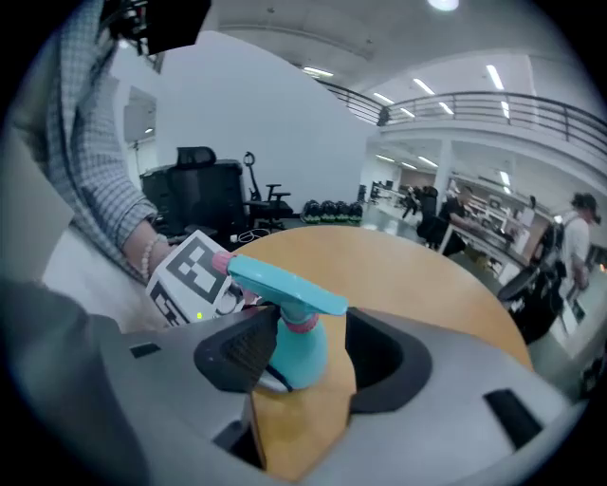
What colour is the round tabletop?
Light brown, like wood
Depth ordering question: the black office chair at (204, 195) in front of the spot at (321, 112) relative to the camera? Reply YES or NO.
YES
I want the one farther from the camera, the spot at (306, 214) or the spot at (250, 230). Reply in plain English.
Ranking the spot at (306, 214) and the spot at (250, 230) by depth, the farther comes out as the spot at (306, 214).
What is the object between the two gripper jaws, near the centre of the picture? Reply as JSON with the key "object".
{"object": "spray bottle"}
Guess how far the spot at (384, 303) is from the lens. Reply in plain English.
From where the picture was taken, the spot at (384, 303) is about 31 cm away.
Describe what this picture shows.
A gripper reaches around a teal spray bottle on a round wooden table beside a white cube with black markings and a person in a checked shirt, with office chairs, people at work and an upper-level railing in the background.
